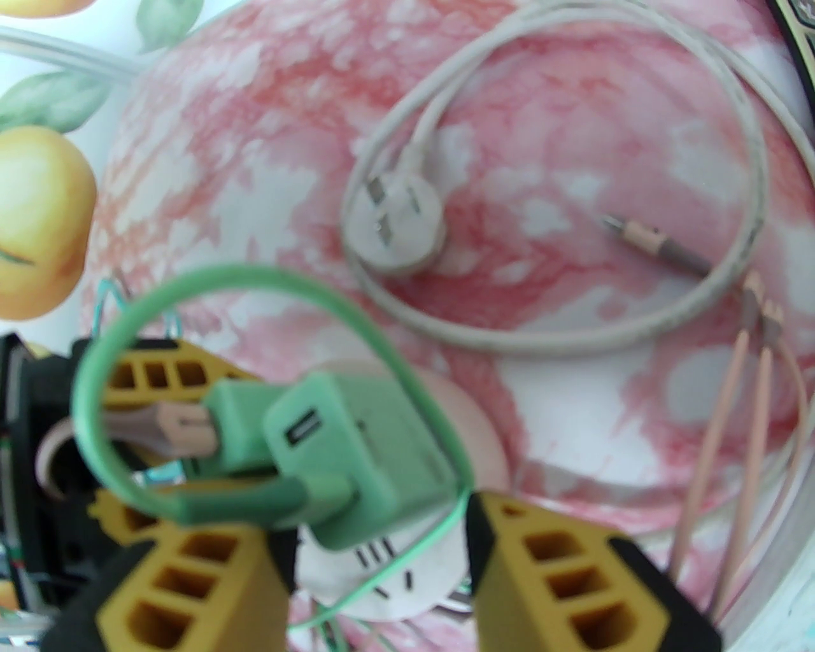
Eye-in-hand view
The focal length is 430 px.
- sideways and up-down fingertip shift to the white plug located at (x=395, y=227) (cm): right by 0.3, up by 4.3
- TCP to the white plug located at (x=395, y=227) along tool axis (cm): 8.5
